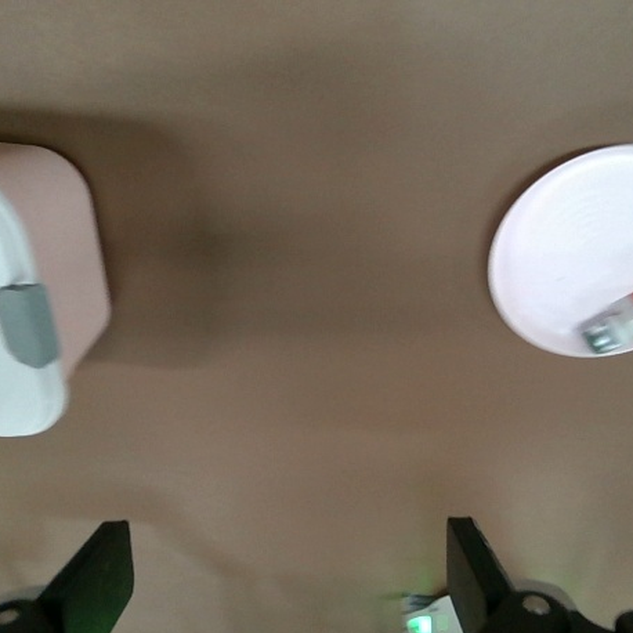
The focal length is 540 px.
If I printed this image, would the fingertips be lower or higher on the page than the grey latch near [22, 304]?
Lower

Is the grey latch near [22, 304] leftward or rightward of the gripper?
Left

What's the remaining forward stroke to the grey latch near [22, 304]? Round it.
About 21 centimetres

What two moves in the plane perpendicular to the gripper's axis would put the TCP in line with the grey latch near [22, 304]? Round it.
Left by 20 centimetres, up by 6 centimetres

